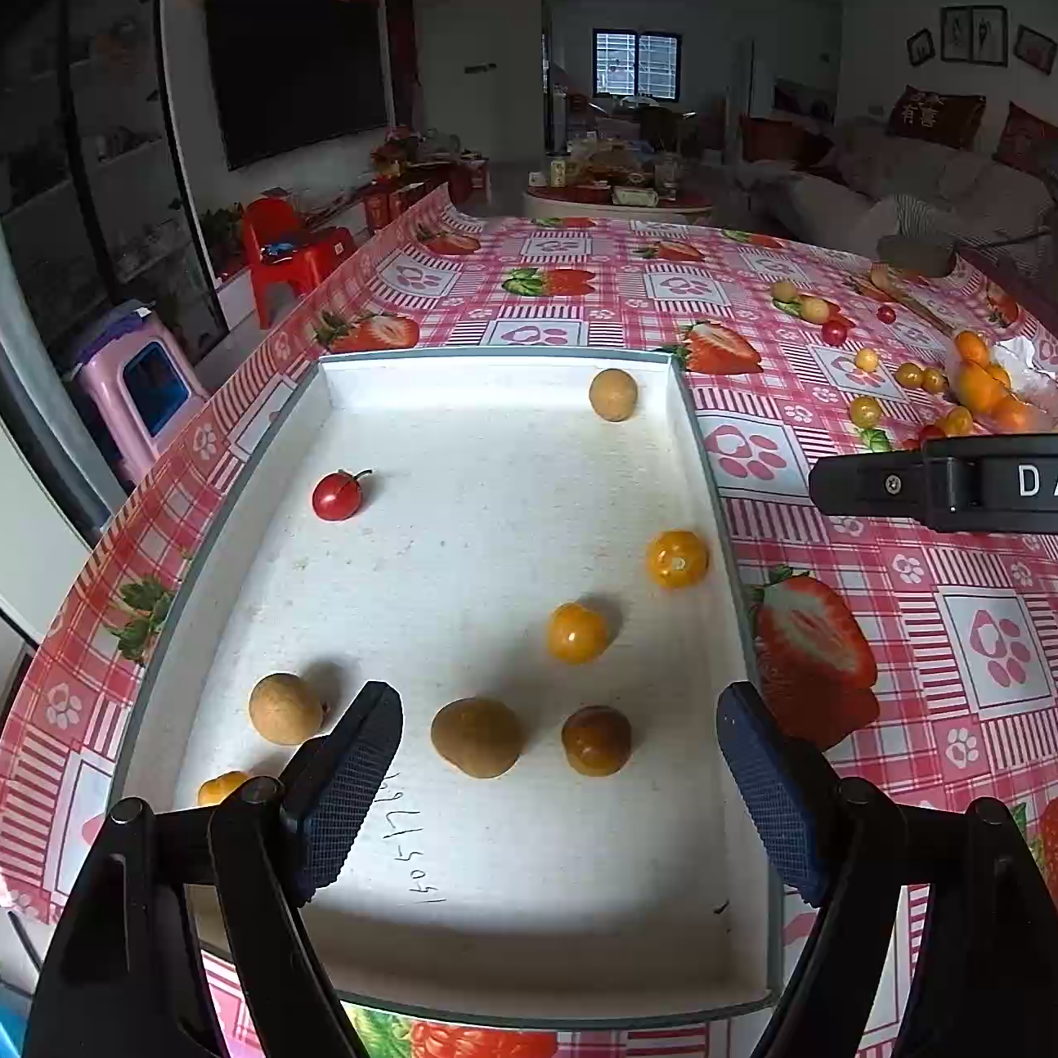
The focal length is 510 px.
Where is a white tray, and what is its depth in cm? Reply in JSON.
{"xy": [472, 877], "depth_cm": 13.1}
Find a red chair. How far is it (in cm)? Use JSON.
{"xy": [271, 220], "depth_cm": 145.2}
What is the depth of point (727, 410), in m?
0.284
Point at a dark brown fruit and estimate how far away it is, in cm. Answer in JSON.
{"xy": [596, 740], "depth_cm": 14.4}
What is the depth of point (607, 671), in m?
0.178
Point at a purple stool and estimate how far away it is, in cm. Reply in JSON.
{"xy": [142, 387], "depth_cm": 93.6}
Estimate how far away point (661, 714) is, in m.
0.167
